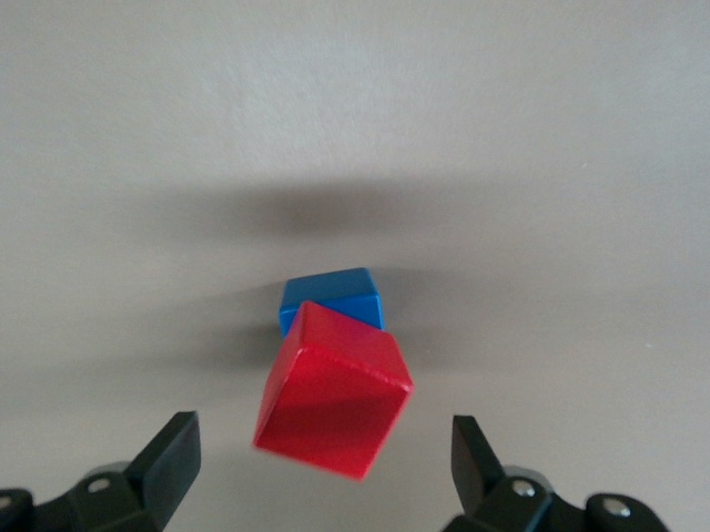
In the wrist camera image, the vertical offset of the red block @ (332, 390) from the gripper's pointing line is 1.2 centimetres up.
Measured left/right from the fingertips, the red block @ (332, 390) sits 0.1 centimetres to the right.
